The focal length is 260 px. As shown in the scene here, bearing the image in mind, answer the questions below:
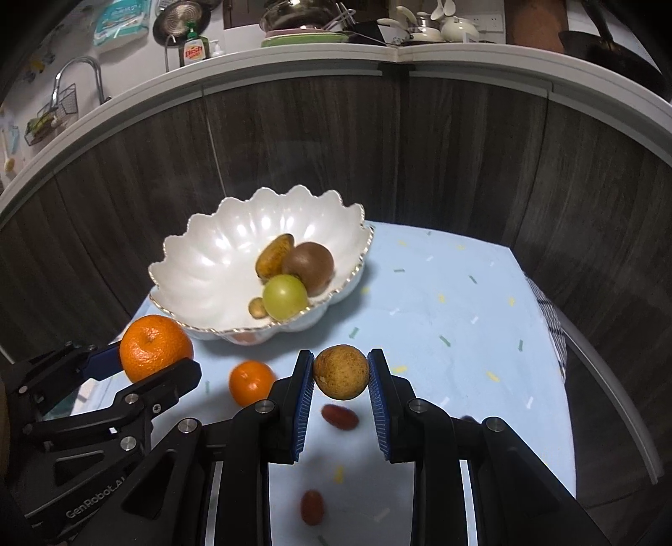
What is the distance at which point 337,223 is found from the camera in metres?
0.354

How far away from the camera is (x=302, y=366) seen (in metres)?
0.105

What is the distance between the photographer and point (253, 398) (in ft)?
0.647

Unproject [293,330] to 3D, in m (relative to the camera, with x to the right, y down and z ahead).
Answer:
(-0.043, 0.038, 0.240)

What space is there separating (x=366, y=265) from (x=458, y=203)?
288 millimetres

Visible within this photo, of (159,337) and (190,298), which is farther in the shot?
(190,298)

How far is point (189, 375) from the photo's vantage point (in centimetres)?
11.5

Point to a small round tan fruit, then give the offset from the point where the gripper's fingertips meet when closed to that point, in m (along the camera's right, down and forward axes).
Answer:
(341, 372), offset (0.000, -0.002, -0.025)

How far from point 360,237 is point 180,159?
0.417 m

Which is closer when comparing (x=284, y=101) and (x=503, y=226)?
(x=503, y=226)

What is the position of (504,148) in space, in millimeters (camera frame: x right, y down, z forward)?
(274, -235, 318)

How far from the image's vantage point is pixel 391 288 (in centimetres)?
31.5

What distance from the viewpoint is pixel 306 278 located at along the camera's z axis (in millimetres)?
279

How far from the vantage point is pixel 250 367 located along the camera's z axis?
0.211 m

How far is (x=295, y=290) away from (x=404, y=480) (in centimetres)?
20.2

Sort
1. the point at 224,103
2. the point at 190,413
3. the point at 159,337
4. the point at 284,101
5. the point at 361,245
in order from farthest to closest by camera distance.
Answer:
the point at 284,101, the point at 224,103, the point at 361,245, the point at 190,413, the point at 159,337

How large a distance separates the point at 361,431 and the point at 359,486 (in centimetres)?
4.9

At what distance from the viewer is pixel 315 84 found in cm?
41.6
